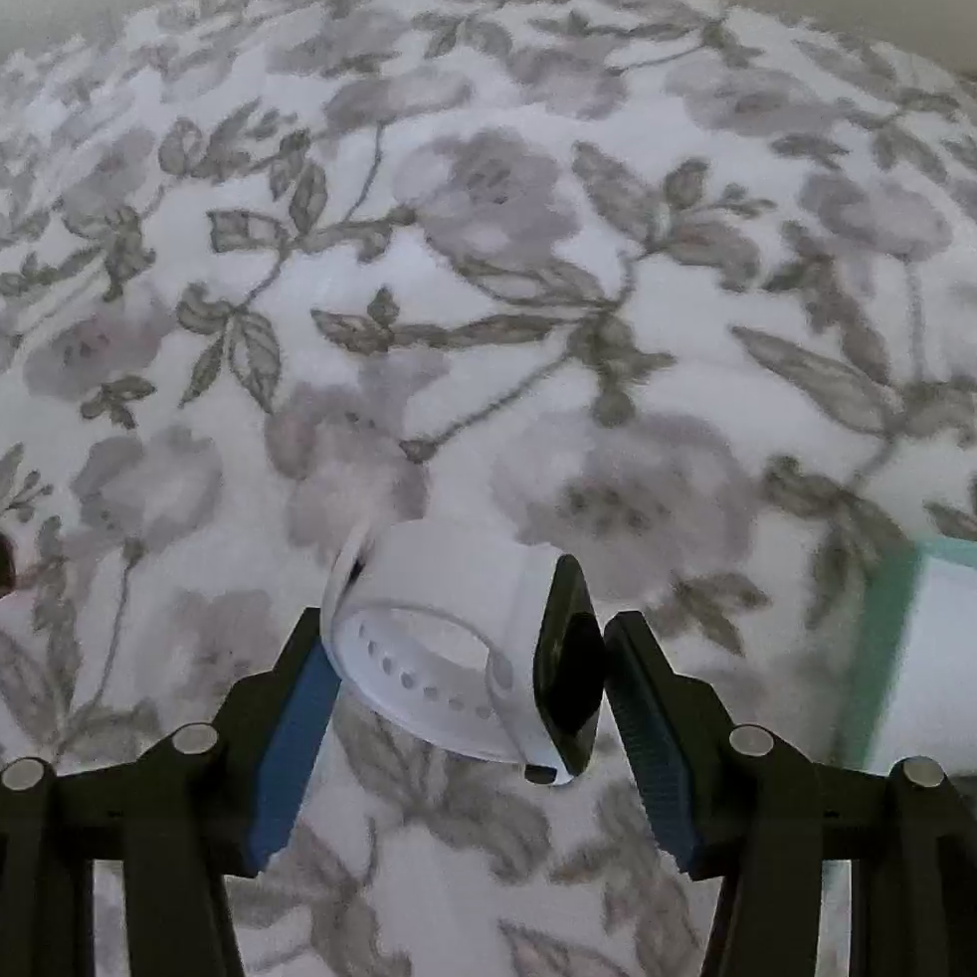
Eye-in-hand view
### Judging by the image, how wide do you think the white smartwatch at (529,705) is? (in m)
About 0.050 meters across.

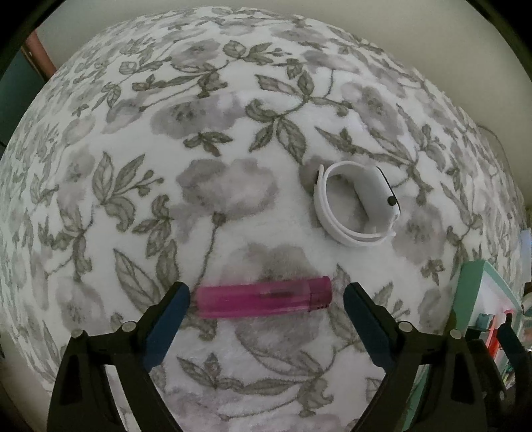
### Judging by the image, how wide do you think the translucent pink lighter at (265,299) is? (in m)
About 0.020 meters across.

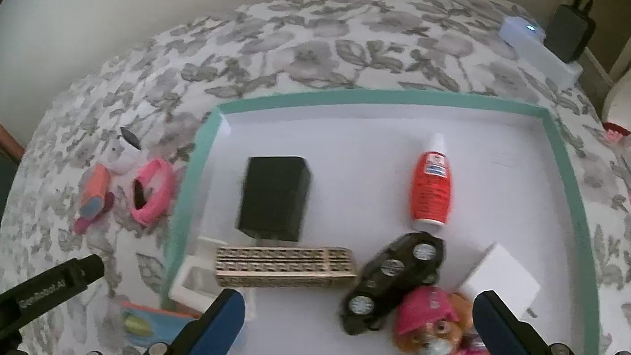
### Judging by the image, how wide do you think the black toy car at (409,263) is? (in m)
About 0.027 meters across.

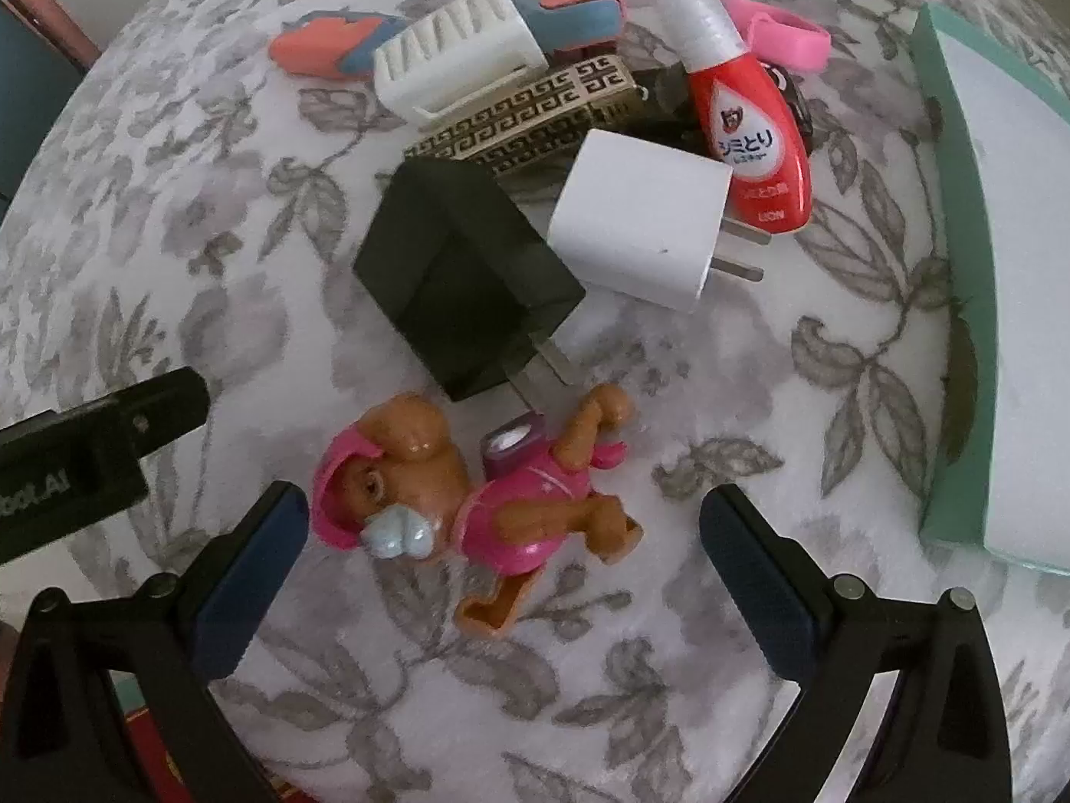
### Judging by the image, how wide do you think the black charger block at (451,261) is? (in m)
About 0.056 meters across.

